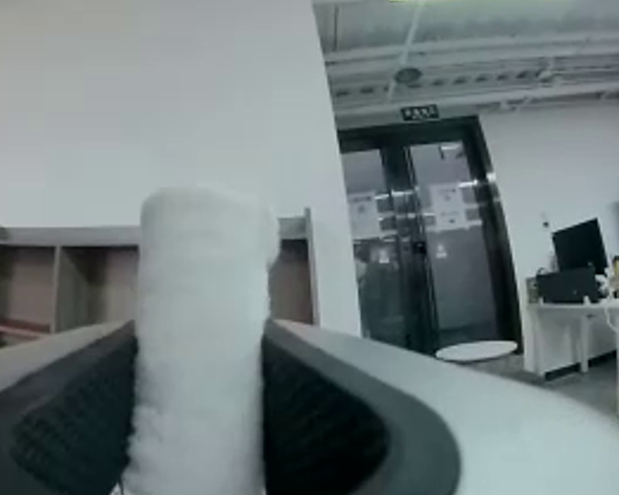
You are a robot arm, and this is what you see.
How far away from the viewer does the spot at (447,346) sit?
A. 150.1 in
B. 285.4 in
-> A
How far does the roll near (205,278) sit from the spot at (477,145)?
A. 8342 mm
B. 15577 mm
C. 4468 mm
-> C
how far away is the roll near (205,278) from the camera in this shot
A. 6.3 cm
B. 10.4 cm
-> B
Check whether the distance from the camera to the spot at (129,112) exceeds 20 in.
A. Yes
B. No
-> A
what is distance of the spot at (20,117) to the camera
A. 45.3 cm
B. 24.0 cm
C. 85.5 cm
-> C
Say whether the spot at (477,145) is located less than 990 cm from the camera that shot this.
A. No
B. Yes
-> B
